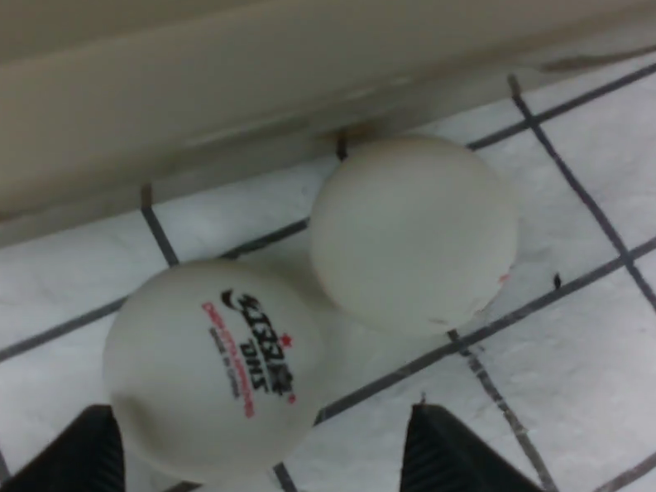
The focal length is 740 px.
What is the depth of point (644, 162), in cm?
18.7
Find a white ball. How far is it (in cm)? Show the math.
Location: (414, 220)
Endpoints: (311, 236), (516, 236)
Size in pixels = 516 - 311 = 205 px
Actual size ≈ 3.8 cm
Depth = focal length * actual size / size in pixels = 740 * 3.8 / 205 = 13.7 cm
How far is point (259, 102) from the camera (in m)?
0.075
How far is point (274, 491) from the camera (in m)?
0.148
